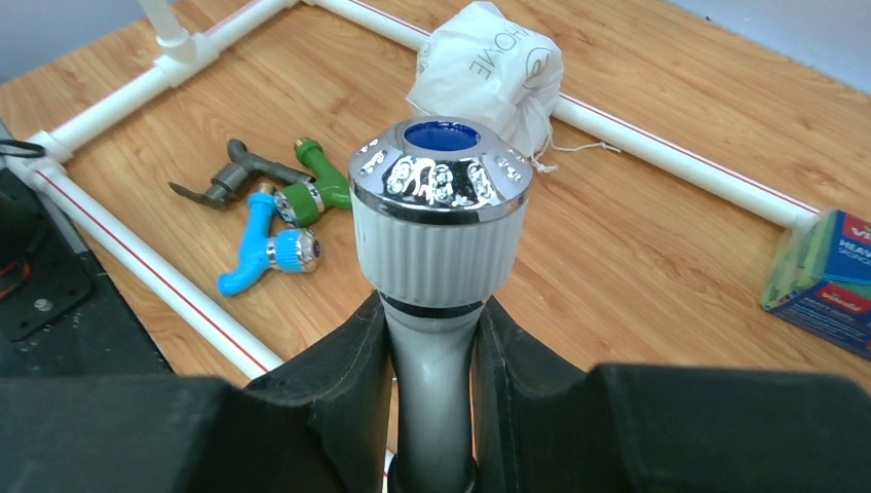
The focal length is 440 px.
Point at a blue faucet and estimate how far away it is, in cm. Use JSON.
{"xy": [286, 252], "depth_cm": 36.6}
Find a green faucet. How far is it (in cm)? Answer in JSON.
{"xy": [303, 199], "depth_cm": 39.2}
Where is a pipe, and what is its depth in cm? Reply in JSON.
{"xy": [709, 175], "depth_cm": 40.8}
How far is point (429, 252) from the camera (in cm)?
8.3
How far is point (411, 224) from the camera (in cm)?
8.1
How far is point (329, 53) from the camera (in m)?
0.540
